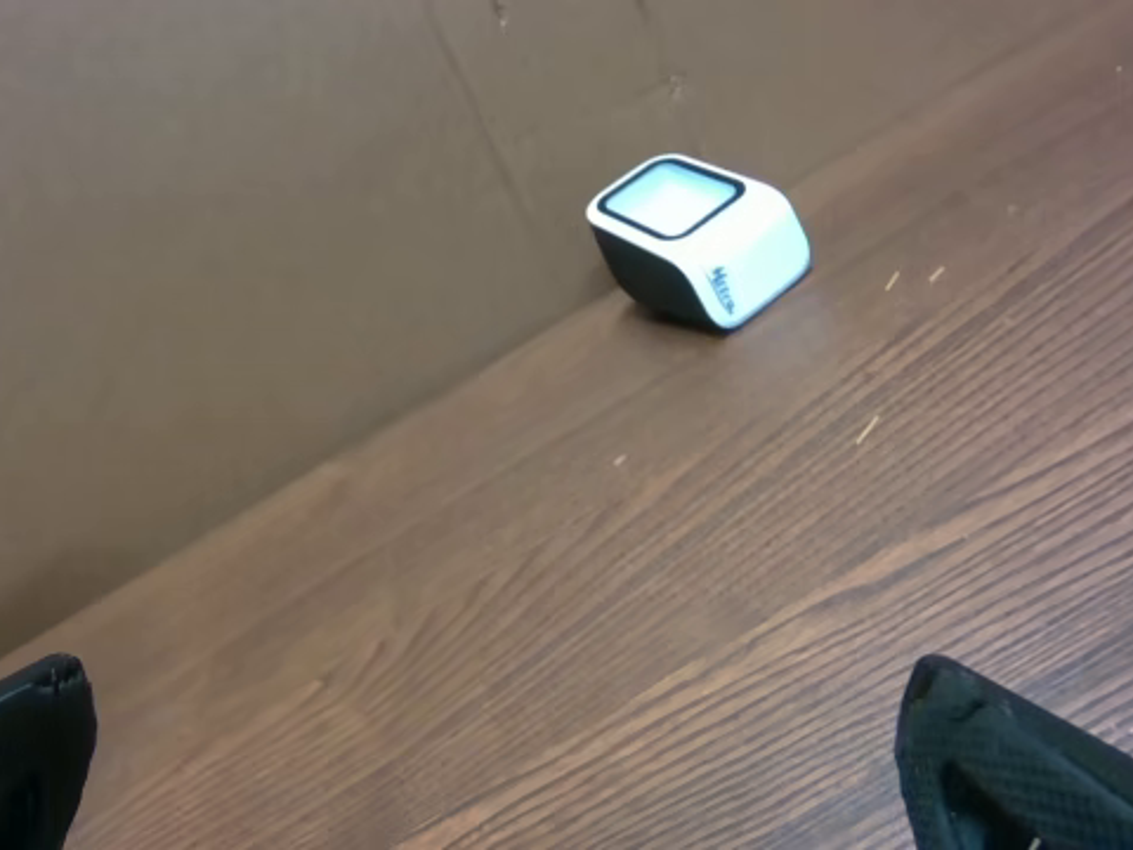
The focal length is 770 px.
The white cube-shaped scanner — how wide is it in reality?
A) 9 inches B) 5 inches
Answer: B
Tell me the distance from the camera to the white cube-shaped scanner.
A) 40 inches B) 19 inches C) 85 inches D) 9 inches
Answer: B
